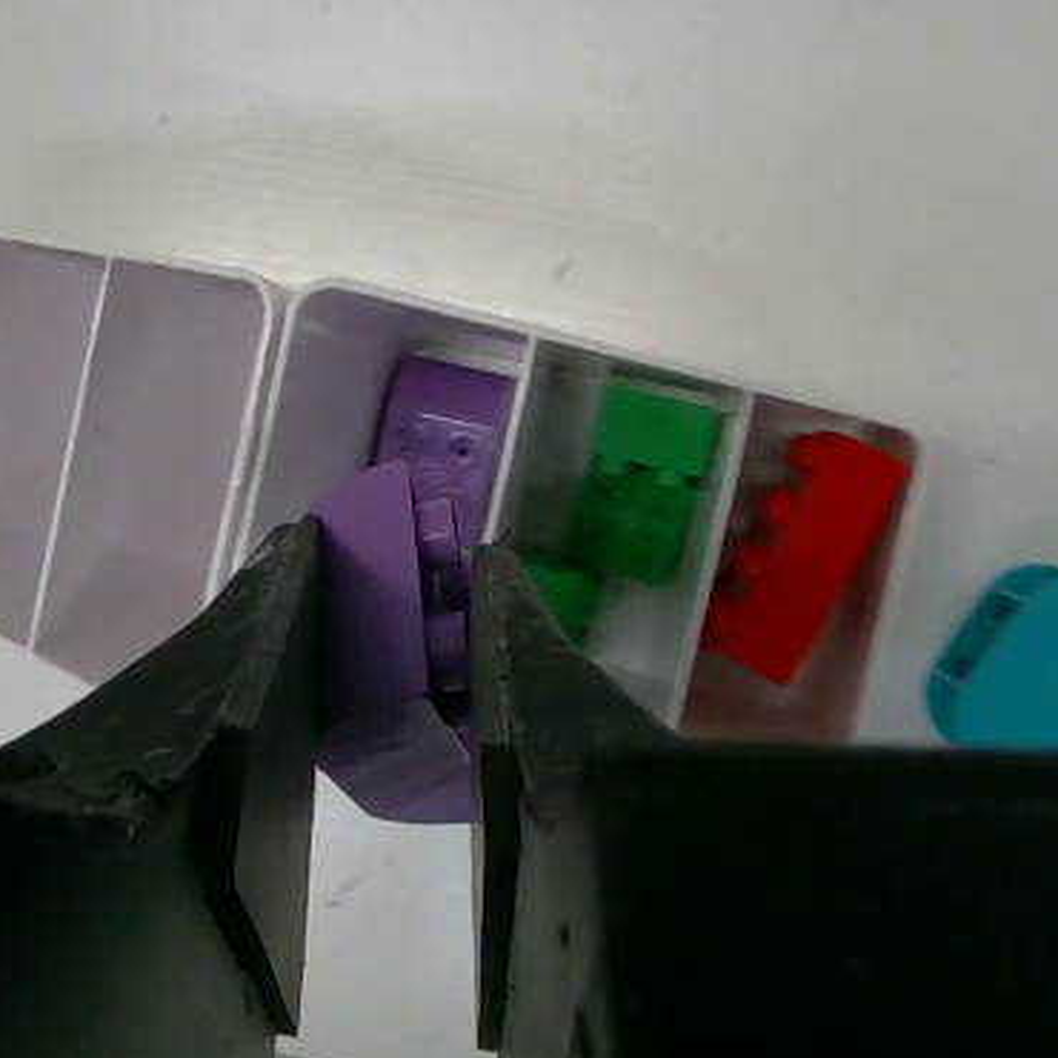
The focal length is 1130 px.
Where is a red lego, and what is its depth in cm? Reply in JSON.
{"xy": [784, 573], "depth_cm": 28.0}
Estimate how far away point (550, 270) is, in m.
0.35
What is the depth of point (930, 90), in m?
0.34
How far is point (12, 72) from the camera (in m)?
0.38
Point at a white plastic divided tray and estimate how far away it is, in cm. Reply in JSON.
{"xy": [50, 458], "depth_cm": 26.0}
